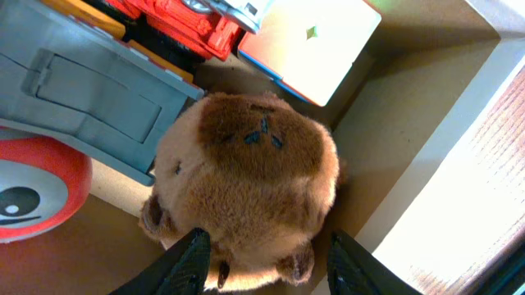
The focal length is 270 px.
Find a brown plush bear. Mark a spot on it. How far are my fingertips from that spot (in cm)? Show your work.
Where the fingertips would meet: at (261, 242), depth ≈ 9.5 cm
Brown plush bear: at (247, 163), depth ≈ 8.5 cm
Forward = object depth − fingertip depth = 8.5 − 9.5 = -1.0 cm
Right of the fingertips ≈ -0.4 cm
Down from the fingertips ≈ -2.9 cm
Distance = √(forward² + right² + down²) = √((-1.0)² + (-0.4)² + (-2.9)²) = 3.1 cm
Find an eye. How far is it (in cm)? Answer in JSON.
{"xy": [19, 197], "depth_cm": 9.8}
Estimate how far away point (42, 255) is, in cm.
12.9
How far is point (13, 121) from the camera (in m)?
0.091
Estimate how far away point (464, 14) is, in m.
0.091
